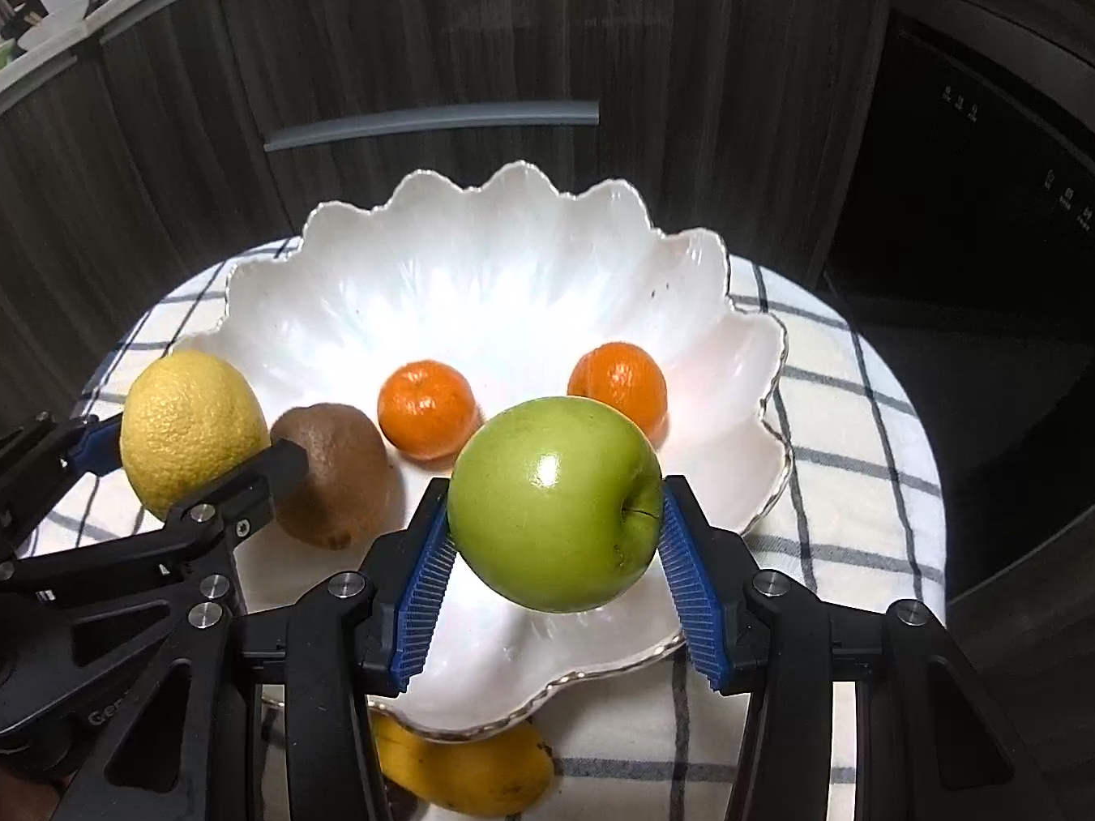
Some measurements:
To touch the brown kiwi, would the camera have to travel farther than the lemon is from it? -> Yes.
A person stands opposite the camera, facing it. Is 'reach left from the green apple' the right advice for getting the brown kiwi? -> No.
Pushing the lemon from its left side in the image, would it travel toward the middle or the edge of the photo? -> The middle.
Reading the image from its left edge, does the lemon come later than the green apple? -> No.
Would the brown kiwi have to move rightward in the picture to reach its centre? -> Yes.
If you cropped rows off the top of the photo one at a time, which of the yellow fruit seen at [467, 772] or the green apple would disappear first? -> The green apple.
